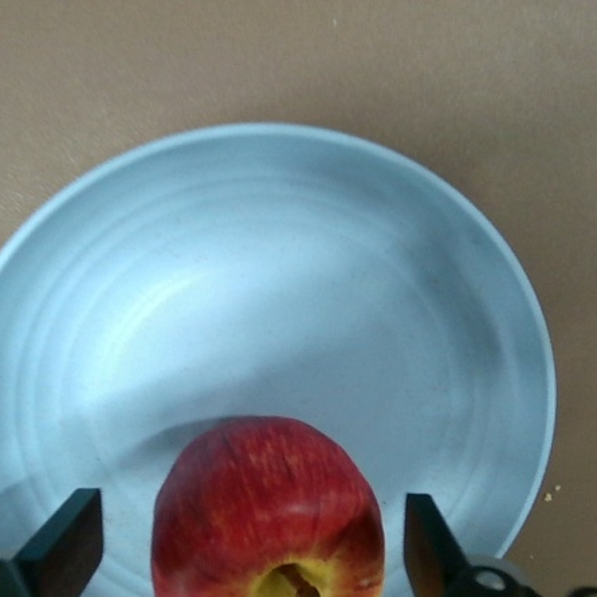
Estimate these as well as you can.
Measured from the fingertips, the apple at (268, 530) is 3.3 centimeters away.
